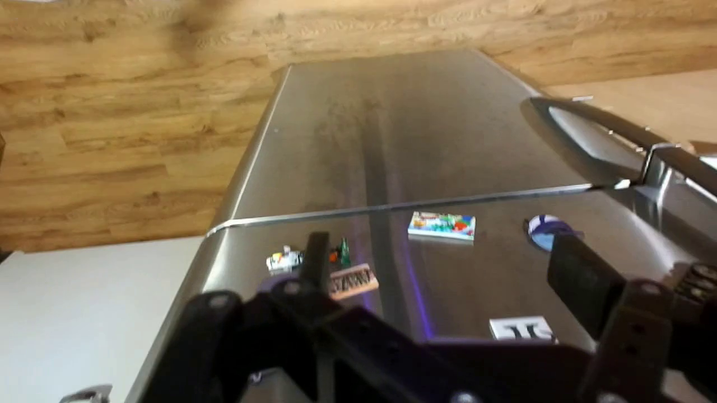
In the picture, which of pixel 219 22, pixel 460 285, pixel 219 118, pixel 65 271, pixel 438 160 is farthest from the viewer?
pixel 65 271

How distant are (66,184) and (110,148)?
0.295 m

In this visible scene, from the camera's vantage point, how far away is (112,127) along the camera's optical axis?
5.485 feet

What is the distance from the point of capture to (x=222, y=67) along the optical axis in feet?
5.136

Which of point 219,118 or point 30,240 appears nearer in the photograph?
point 219,118

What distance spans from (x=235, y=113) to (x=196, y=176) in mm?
358

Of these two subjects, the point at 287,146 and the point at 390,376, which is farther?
the point at 287,146

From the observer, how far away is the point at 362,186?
2.109 ft

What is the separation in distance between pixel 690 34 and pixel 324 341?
211.3cm

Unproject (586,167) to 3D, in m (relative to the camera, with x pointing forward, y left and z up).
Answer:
(0.631, -0.345, 0.053)

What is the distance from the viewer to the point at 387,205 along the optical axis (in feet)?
1.932

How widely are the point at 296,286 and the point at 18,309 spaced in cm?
211.7

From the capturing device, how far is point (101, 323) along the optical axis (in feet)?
5.210

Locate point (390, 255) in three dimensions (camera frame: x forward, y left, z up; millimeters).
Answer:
(491, -34, -64)

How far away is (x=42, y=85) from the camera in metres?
1.564

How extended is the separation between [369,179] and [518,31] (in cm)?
124.3

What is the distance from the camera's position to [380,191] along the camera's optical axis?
2.051 feet

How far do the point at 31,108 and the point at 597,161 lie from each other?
1947 mm

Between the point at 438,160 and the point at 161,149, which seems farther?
the point at 161,149

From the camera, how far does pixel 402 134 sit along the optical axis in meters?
0.801

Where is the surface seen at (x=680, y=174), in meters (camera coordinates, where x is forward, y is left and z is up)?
(0.549, -0.425, 0.037)

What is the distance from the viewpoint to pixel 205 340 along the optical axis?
0.305 ft

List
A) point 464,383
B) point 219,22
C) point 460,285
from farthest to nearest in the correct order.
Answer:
1. point 219,22
2. point 460,285
3. point 464,383
